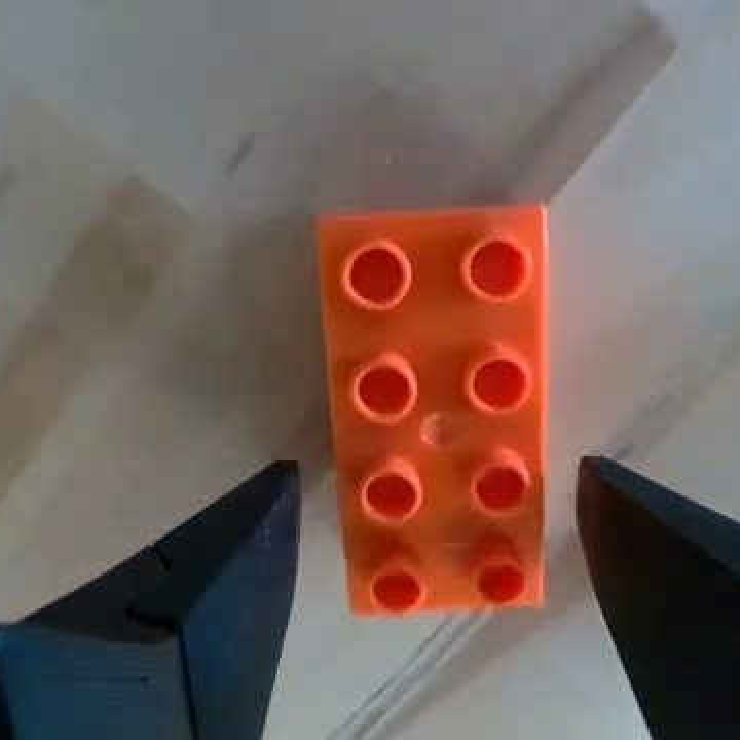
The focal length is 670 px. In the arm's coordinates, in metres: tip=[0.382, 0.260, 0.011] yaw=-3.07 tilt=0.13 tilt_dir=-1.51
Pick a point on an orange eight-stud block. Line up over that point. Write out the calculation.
Orange eight-stud block: at (432, 403)
Going straight down, the gripper lands at: (448, 486)
Offset right in the image ≈ -0.004 m
Offset up in the image ≈ 0.016 m
Image right, in the arm's axes = (cos(yaw), sin(yaw)) = (cos(-3.07), sin(-3.07)) = (-0.997, -0.072)
Image up, in the arm's axes = (-sin(yaw), cos(yaw)) = (0.072, -0.997)
Move = offset right * image right + offset up * image up = -0.004 * (-0.997, -0.072) + 0.016 * (0.072, -0.997) = (0.005, -0.016) m
New position = tip + move = (0.382, 0.260) + (0.005, -0.016) = (0.387, 0.244) m
Distance to move = sqrt(0.005^2 + (-0.016)^2) = 0.017 m
Lined up before moving (within 0.02 m)? 0.017 < 0.02, so yes
